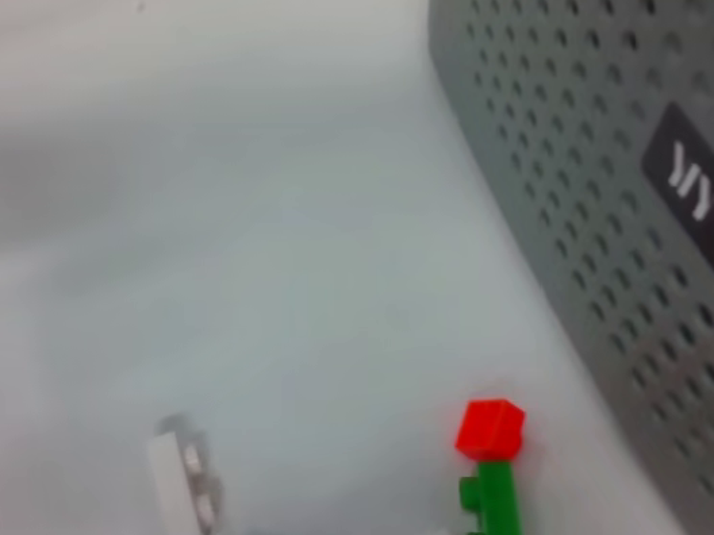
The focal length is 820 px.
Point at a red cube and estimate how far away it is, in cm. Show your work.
Location: (490, 434)
Edge pixels: (460, 430), (521, 430)
Apparent size = 521 - 460 = 61 px
Physical size ~ 1.7 cm
Depth = focal length * physical size / apparent size = 820 * 1.7 / 61 = 22.9 cm
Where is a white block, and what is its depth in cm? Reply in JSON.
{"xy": [175, 492], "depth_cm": 23.9}
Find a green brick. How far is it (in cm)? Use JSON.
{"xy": [487, 492], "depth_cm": 23.2}
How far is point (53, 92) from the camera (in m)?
0.31
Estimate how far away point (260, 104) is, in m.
0.30
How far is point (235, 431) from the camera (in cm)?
25.5
